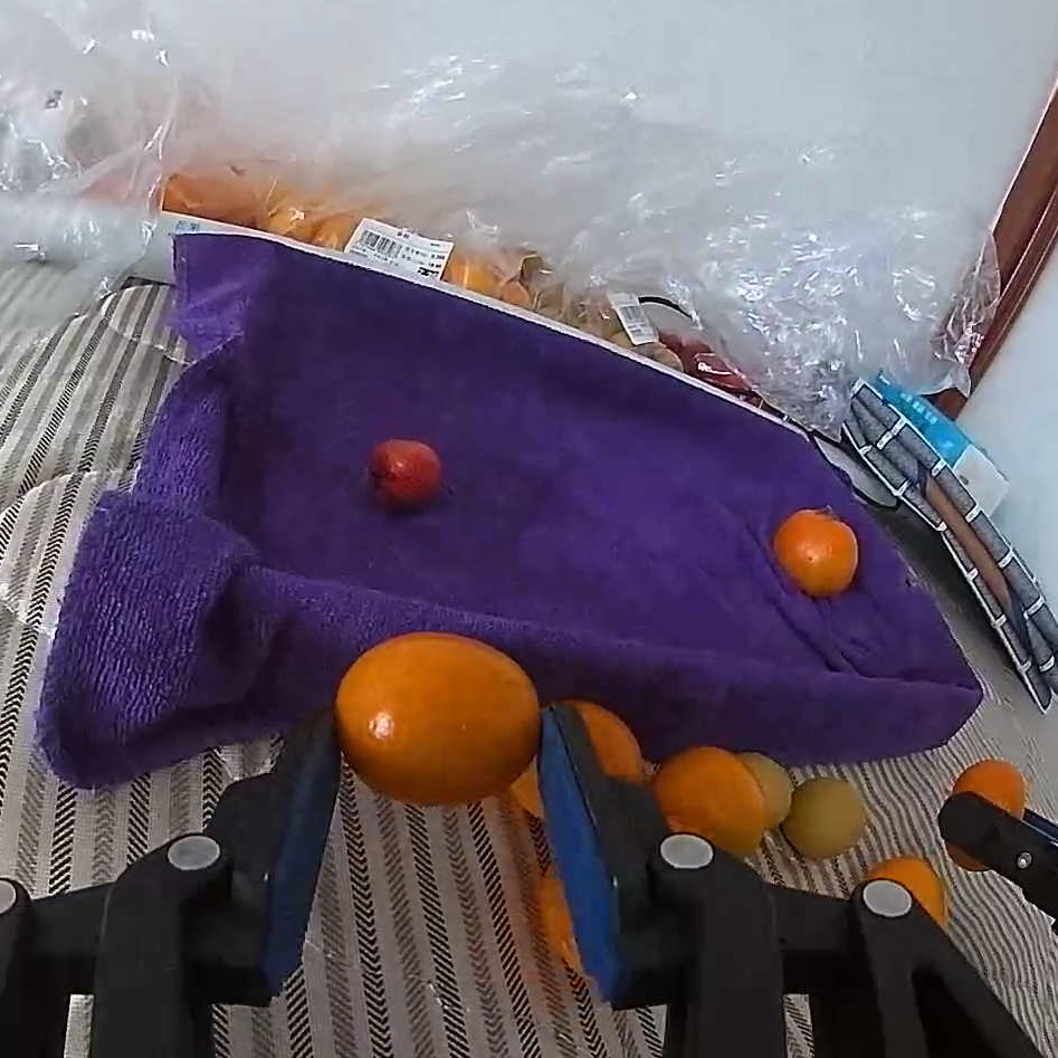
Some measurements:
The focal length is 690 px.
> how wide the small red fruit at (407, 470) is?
Around 2.3 cm across.
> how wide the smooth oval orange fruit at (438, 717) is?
Around 3.4 cm across.
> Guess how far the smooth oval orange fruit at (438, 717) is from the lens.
Around 10.7 cm.
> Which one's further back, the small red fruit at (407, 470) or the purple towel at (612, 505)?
The purple towel is more distant.
